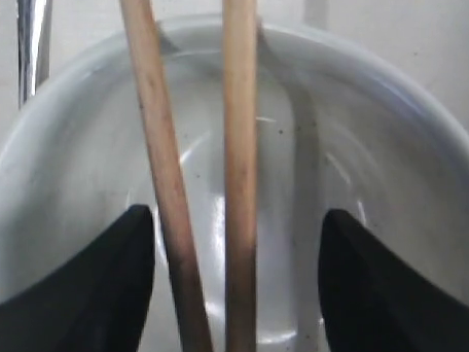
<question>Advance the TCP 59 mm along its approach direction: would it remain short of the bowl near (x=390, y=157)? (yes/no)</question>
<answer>No</answer>
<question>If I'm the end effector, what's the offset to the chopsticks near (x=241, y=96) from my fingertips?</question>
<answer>Right by 2 mm, then up by 40 mm, then forward by 2 mm</answer>
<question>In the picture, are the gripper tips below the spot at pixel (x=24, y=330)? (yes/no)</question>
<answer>No</answer>
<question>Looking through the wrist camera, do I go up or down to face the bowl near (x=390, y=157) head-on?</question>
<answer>Up</answer>
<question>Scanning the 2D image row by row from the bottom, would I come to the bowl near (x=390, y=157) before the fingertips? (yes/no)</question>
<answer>No</answer>
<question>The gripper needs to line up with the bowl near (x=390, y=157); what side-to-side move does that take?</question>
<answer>Right by 44 mm</answer>
